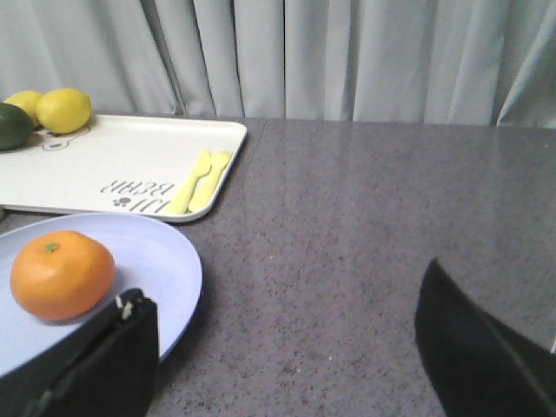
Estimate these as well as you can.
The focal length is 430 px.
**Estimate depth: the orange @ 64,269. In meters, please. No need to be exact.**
Approximately 0.32 meters.

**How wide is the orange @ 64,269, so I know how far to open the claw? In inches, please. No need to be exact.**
Approximately 3 inches.

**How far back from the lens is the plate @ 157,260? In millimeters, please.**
Approximately 400 millimeters.

